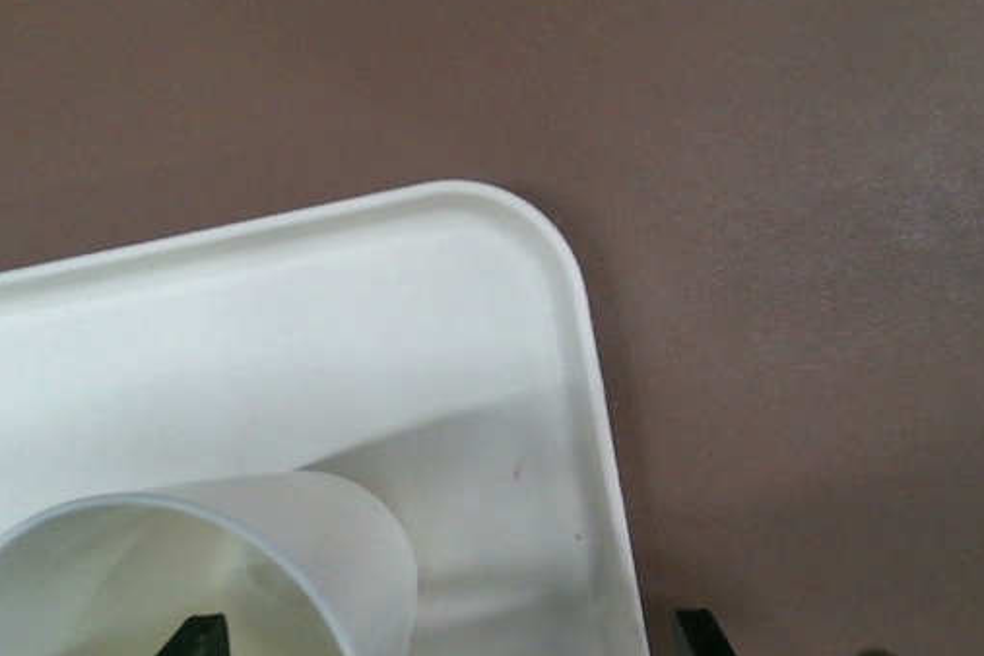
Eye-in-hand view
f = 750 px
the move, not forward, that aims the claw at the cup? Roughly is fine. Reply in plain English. Needs 8 centimetres to the left and 1 centimetre up to point at the cup.
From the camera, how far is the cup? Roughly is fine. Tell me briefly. Roughly 15 centimetres.
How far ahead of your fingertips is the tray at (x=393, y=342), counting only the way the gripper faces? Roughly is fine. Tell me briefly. 4 centimetres or so.
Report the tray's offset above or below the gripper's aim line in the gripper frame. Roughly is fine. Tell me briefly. Approximately 6 centimetres up.
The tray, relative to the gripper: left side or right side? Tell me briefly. Going by the photo, left.
